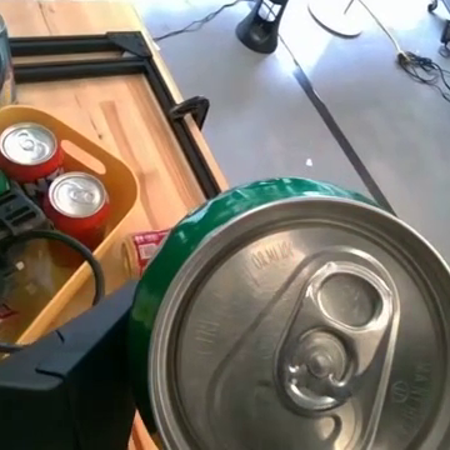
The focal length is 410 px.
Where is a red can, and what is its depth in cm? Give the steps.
Position in the image: (30, 150)
Opposite edges: (4, 130), (55, 178)
Size in the image = √((55 − 4)² + (178 − 130)²) = 70 px
Actual size ≈ 6.9 cm
Distance = focal length × actual size ÷ size in the image = 410 × 6.9 ÷ 70 = 40.4 cm
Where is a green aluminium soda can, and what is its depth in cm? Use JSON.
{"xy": [303, 343], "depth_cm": 7.3}
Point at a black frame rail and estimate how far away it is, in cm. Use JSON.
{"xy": [125, 43], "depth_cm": 68.2}
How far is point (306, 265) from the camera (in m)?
0.07
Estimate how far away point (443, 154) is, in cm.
239.7
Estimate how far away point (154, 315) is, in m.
0.07
